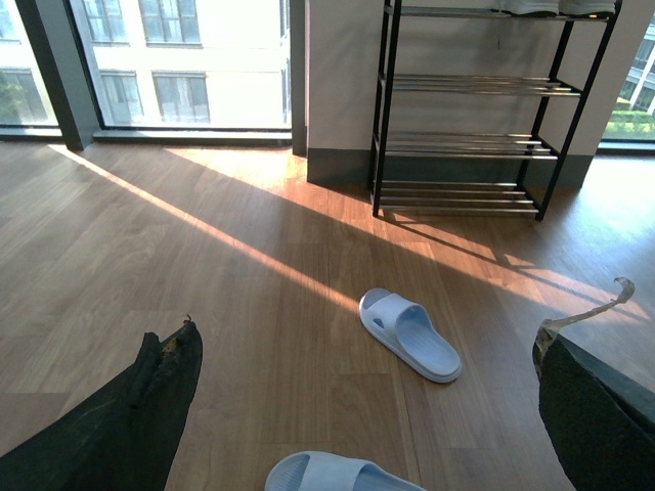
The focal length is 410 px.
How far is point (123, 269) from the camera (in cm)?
93.0
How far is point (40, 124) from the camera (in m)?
1.653
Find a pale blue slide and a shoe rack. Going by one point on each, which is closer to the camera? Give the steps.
Pale blue slide: at (396, 321), depth ≈ 72.3 cm
Shoe rack: at (394, 194), depth ≈ 125.5 cm
Compare the depths: 72.3 < 125.5
Closer to the camera: pale blue slide
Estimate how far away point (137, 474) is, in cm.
7.3
